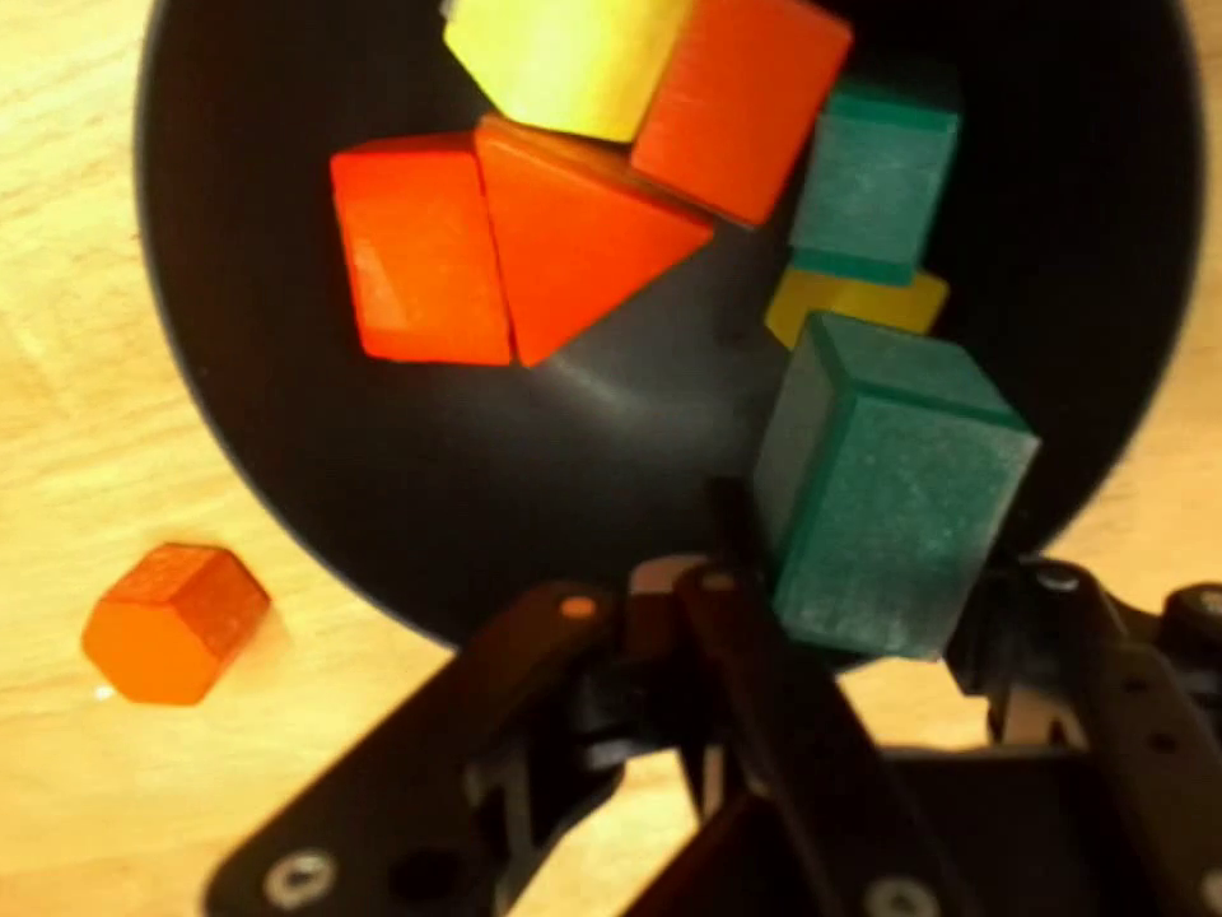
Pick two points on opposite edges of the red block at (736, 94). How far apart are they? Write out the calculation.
Actual size ≈ 2.6 cm
Edge pixels: (670, 63), (810, 129)
Apparent size = √((810 - 670)² + (129 - 63)²) = 155 px
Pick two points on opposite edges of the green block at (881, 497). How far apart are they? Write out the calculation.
Actual size ≈ 5.0 cm
Edge pixels: (830, 646), (936, 340)
Apparent size = √((936 - 830)² + (646 - 340)²) = 324 px
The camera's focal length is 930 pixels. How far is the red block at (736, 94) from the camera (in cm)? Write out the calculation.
Depth = focal length × actual size / apparent size = 930 × 2.6 / 155 = 15.6 cm
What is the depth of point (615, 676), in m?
0.116
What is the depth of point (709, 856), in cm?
8.3
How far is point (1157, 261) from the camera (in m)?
0.144
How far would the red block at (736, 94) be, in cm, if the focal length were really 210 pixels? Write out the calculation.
Depth = focal length × actual size / apparent size = 210 × 2.6 / 155 = 3.5 cm
